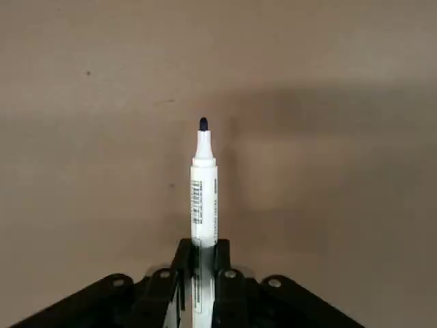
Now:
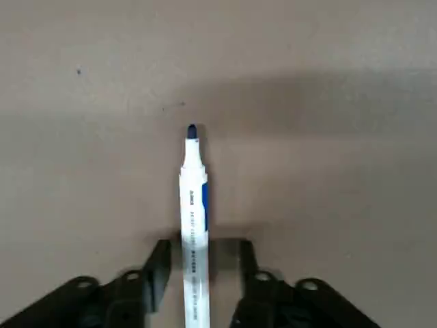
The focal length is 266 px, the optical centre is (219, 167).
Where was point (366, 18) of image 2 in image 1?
[320, 35]
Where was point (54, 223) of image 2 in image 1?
[65, 197]
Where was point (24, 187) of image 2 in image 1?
[41, 167]
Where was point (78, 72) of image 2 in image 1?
[88, 73]
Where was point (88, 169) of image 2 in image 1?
[95, 152]
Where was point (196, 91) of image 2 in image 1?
[186, 90]
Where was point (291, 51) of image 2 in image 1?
[262, 60]
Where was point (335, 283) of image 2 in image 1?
[299, 252]
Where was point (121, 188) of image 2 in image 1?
[122, 168]
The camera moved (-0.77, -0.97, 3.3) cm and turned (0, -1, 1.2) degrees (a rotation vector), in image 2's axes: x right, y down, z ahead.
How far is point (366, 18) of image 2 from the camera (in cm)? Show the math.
Same point in image 1: (320, 35)
Lens distortion: small
Corrected for the turn = (320, 35) rotated by (0, 1, -1.2) degrees = (323, 32)
Disparity in x = 323 - 366 = -43 px
Pixels from centre = 323 - 219 = 104 px
Depth = (focal length · move right - pixels from centre · move ahead) / disparity = (266 · (-0.77) - 104 · 3.3) / (-43) = (-204.82 - 343.2) / (-43) = -548.02 / (-43) = 12.7 cm
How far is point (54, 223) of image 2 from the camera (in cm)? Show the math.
Same point in image 1: (65, 197)
Lens distortion: small
Corrected for the turn = (65, 197) rotated by (0, 1, -1.2) degrees = (72, 200)
Disparity in y = 200 - 223 = -23 px
Pixels from centre = 200 - 167 = 33 px
Depth = (focal length · move down - pixels from centre · move ahead) / disparity = (266 · (-0.97) - 33 · 3.3) / (-23) = (-258.02 - 108.9) / (-23) = -366.92 / (-23) = 16.0 cm
